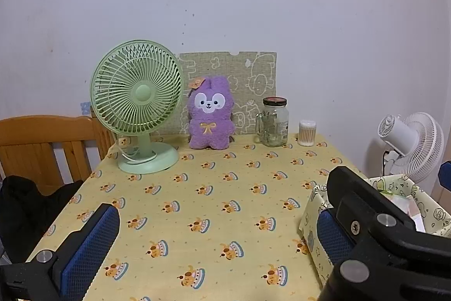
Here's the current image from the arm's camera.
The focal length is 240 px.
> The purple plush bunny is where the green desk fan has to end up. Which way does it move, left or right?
Right
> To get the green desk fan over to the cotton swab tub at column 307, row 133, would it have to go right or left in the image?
Right
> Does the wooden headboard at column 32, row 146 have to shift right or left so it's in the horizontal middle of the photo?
Right
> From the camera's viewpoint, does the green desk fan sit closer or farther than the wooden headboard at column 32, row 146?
Closer
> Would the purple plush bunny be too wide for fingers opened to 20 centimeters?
No
